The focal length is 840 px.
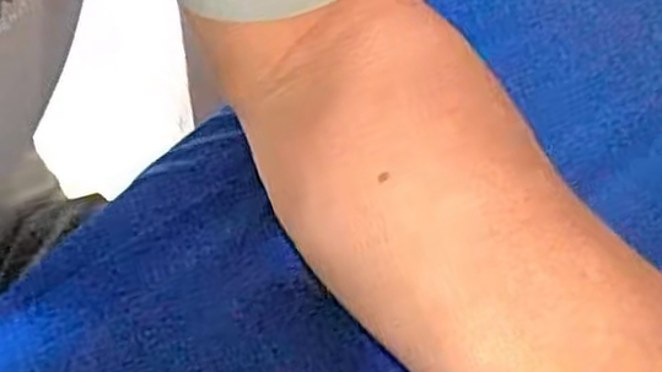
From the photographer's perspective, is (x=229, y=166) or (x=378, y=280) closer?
(x=378, y=280)

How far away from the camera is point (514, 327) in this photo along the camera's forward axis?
20.7 cm

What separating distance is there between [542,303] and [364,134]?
0.09 meters

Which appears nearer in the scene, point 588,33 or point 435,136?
point 435,136

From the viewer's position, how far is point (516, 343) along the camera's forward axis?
0.670 ft

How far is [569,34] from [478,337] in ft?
2.69

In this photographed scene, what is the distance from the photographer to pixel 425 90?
0.28 meters

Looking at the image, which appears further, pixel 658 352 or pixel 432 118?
pixel 432 118

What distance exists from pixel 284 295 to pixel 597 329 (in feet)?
0.42

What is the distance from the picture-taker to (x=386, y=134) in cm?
26.9

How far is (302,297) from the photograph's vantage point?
29.3 centimetres

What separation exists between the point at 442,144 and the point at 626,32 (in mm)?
698

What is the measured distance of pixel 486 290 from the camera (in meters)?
0.22

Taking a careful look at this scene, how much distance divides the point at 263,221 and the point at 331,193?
0.169 ft

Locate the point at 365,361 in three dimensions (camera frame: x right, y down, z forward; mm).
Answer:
(11, 56, 269)

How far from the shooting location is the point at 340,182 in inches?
10.65

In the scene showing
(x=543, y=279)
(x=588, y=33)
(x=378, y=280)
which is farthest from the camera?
(x=588, y=33)

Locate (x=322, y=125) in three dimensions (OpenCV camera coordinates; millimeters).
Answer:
(-2, -20, 286)

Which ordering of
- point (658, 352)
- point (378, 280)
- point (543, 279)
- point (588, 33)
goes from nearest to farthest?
point (658, 352)
point (543, 279)
point (378, 280)
point (588, 33)

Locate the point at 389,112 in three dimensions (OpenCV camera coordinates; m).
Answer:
(0.020, -0.024, 0.273)

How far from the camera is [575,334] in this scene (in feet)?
0.64

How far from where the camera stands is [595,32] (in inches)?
36.39

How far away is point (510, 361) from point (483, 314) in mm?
15
